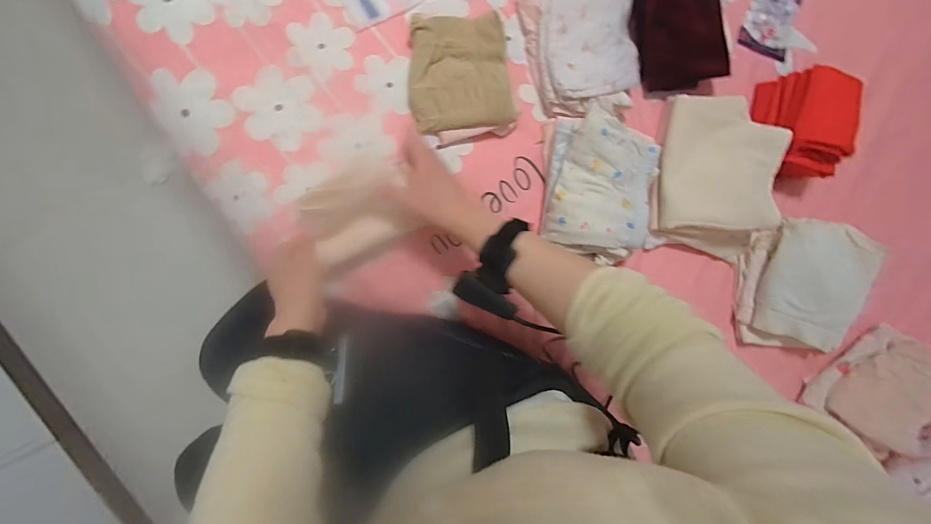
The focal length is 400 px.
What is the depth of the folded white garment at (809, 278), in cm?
53.5
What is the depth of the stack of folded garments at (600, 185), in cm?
50.4
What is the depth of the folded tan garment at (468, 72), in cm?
49.7
